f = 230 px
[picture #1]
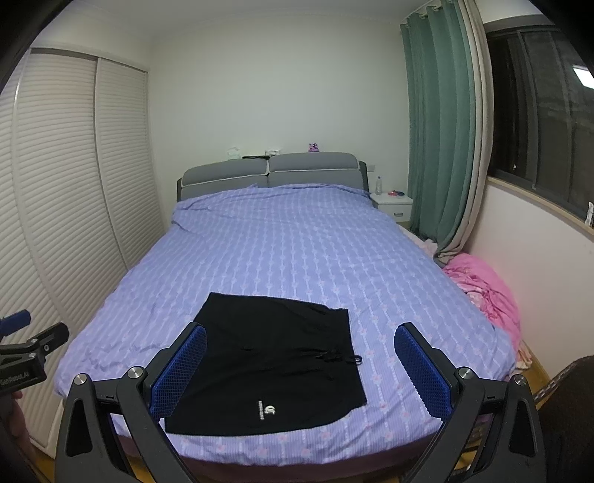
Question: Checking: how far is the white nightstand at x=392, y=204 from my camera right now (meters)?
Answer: 2.27m

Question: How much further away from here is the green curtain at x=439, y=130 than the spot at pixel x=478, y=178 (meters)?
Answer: 0.37m

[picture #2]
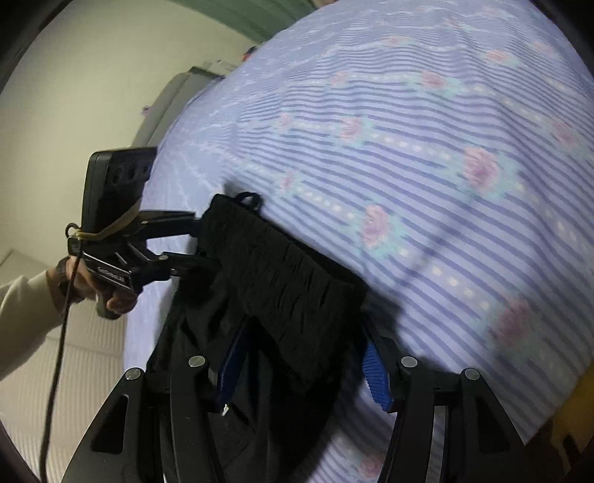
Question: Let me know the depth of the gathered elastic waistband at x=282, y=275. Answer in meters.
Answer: 0.11m

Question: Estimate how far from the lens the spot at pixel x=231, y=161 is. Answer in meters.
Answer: 0.24m

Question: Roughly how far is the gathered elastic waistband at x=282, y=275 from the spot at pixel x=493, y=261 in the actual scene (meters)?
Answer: 0.09m

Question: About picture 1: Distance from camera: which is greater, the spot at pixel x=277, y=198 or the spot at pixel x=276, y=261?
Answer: the spot at pixel x=277, y=198

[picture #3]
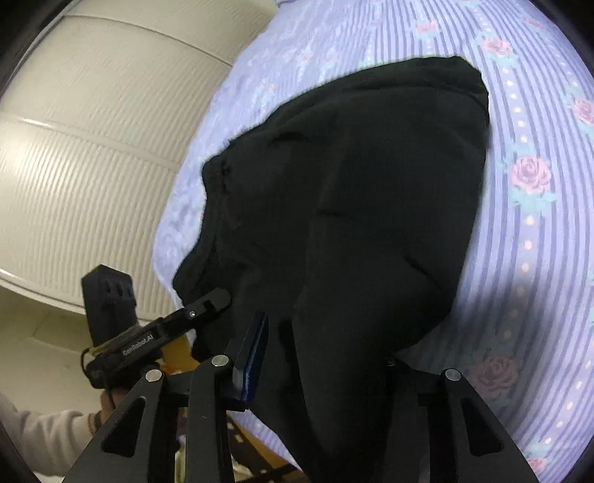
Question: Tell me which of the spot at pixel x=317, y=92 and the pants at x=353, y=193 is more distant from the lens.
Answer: the spot at pixel x=317, y=92

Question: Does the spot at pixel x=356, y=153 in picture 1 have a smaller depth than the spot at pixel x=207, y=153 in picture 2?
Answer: no

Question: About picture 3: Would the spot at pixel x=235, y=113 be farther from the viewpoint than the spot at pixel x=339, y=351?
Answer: yes

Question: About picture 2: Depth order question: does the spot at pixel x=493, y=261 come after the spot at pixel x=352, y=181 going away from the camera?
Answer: no

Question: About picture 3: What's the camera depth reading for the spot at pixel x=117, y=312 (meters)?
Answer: 0.17m

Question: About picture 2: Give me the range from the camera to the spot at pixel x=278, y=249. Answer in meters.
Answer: 0.12m

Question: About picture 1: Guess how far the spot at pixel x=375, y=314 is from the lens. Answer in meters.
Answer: 0.74m

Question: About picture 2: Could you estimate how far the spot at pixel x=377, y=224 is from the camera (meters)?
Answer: 0.10m

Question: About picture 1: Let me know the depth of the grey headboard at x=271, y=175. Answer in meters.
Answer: 2.09m

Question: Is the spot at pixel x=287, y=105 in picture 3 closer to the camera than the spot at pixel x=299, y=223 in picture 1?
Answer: yes

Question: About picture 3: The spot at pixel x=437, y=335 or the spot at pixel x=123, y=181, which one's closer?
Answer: the spot at pixel x=437, y=335

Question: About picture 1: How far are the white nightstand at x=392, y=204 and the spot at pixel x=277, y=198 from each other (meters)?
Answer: 1.25m

